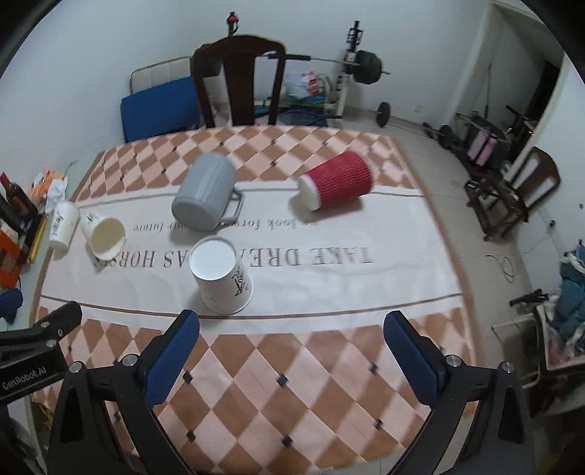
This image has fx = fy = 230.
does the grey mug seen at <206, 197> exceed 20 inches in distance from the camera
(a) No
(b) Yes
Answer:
a
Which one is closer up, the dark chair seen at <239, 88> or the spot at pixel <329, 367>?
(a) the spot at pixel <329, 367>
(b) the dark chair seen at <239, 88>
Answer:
a
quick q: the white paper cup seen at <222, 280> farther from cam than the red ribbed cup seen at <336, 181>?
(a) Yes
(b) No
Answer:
b
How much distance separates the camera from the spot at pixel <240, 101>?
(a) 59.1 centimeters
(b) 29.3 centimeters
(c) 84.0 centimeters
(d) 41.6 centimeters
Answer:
c
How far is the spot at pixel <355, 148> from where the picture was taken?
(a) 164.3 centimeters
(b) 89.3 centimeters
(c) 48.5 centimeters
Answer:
c
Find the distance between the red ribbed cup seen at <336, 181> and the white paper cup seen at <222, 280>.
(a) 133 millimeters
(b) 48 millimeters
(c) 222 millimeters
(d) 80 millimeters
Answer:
c
